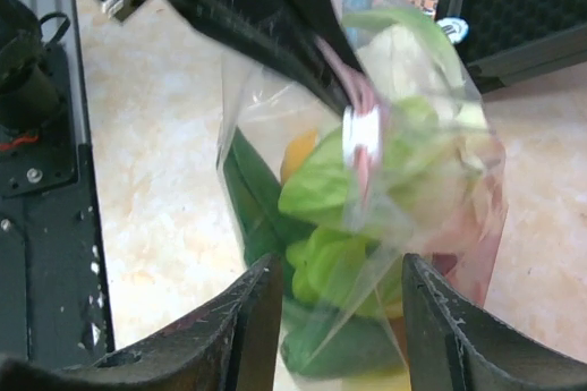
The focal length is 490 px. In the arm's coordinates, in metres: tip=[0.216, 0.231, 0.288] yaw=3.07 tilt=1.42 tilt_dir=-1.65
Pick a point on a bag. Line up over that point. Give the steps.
Bag: at (367, 158)
Spot straight below the gripper: (341, 344)
Offset right in the picture ≈ 0.006 m
Offset up in the picture ≈ 0.015 m
Picture right, in the arm's axes = (cos(yaw), sin(yaw)) = (cos(3.07), sin(3.07)) = (-0.997, 0.072)
Picture up, in the arm's axes = (-sin(yaw), cos(yaw)) = (-0.072, -0.997)
Move = offset right * picture right + offset up * picture up = 0.006 * (-0.997, 0.072) + 0.015 * (-0.072, -0.997) = (-0.007, -0.015) m
New position = tip + move = (0.216, 0.231) + (-0.007, -0.015) = (0.209, 0.216) m
Distance to move = sqrt((-0.007)^2 + (-0.015)^2) = 0.017 m
Already lined up (within 0.02 m)? 0.017 < 0.02, so yes
